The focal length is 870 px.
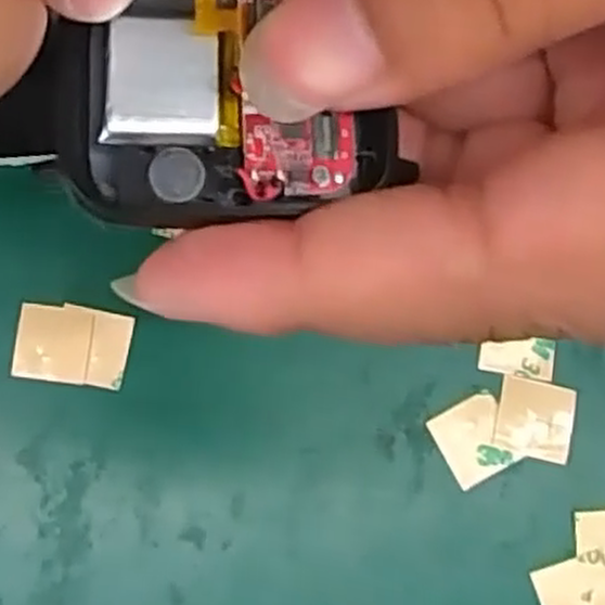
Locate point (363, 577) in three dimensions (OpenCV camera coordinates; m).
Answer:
(0.012, 0.054, 0.178)

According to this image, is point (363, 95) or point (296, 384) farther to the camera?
point (296, 384)

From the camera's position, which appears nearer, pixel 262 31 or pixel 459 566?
pixel 262 31

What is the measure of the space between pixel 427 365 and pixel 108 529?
0.238 feet

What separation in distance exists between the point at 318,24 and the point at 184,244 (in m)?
0.03

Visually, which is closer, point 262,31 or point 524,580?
point 262,31

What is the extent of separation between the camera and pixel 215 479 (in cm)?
17.7

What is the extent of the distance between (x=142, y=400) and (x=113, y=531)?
26mm

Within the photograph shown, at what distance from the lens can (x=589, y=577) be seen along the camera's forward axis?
0.595 ft

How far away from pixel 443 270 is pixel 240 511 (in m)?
0.10

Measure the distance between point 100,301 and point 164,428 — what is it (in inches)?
1.15

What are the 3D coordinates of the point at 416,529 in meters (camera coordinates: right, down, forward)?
(0.022, 0.045, 0.180)

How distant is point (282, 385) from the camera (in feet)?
0.59

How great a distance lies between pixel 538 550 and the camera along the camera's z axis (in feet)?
0.60

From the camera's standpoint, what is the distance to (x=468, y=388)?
0.606 feet

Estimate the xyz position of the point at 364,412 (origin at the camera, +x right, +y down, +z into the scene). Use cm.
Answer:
(1.2, 2.2, 18.1)

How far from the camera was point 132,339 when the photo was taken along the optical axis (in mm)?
179

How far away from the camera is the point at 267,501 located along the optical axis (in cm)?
17.7

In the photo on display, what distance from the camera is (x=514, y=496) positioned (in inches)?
7.19

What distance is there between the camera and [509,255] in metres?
0.09

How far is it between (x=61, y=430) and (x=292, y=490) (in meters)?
0.05
